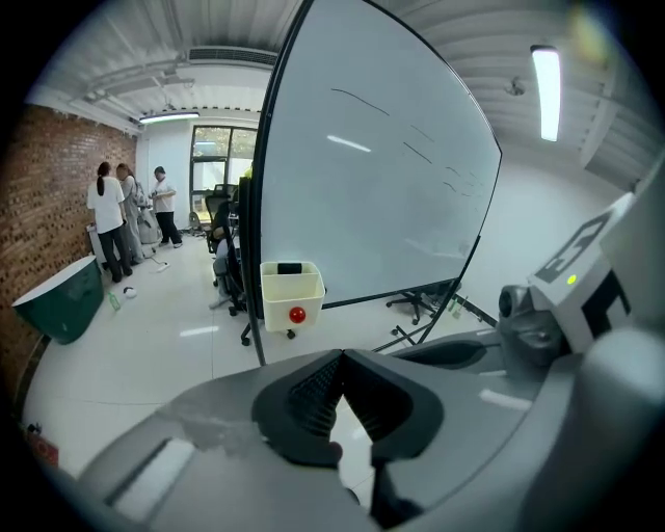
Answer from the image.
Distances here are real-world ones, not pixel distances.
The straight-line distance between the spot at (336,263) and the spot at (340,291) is 10.0 centimetres.
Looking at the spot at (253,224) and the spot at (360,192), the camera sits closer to the spot at (253,224).
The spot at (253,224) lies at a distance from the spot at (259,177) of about 9.0 centimetres.
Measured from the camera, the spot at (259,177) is 24.4 centimetres away.
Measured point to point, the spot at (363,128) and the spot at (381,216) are 21.8 centimetres apart.
